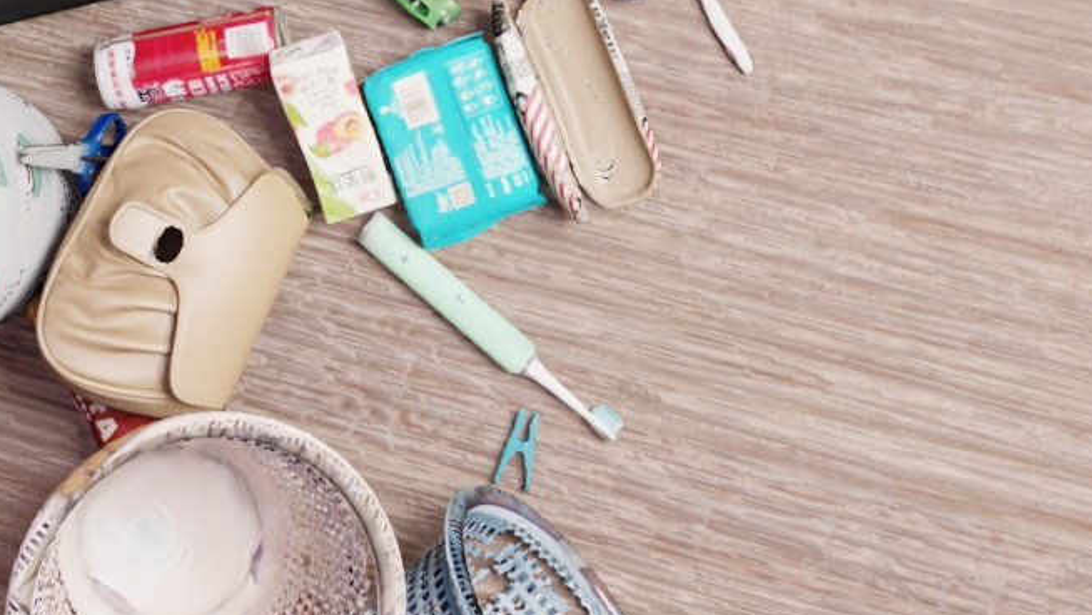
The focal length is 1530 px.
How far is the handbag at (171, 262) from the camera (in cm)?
102.7
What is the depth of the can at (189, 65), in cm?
107.7
